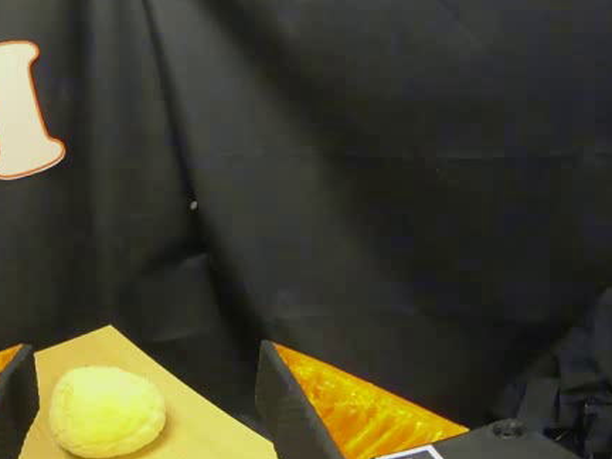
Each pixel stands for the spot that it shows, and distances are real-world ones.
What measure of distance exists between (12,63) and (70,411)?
2.415 ft

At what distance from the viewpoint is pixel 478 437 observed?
9.3 cm

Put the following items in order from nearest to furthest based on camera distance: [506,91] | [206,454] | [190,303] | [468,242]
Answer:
[206,454] → [506,91] → [468,242] → [190,303]

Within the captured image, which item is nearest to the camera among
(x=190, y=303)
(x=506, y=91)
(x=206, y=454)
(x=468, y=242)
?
(x=206, y=454)

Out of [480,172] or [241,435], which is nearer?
[241,435]

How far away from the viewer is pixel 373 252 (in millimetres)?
835

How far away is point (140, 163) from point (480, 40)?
0.725 meters

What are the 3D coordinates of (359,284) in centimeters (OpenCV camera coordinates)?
(10.5, 11.7, 86.1)

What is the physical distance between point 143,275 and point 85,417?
540mm

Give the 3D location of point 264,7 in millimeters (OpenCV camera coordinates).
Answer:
(-50, -447, 727)

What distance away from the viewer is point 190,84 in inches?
32.64

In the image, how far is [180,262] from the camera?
1.004m

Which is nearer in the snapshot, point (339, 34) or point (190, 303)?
point (339, 34)

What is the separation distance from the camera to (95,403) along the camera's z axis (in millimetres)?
502

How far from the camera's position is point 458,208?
75.7 cm

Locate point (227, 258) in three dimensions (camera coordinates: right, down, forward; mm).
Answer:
(-159, 68, 921)

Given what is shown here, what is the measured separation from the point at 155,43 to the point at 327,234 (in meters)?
0.570

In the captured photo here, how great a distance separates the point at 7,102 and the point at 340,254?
72.6 centimetres

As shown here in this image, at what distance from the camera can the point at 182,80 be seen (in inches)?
32.63

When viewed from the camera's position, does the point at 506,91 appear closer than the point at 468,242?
Yes

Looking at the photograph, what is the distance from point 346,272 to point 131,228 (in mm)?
473

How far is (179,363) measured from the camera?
108.2cm

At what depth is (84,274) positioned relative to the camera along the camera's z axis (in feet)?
2.932
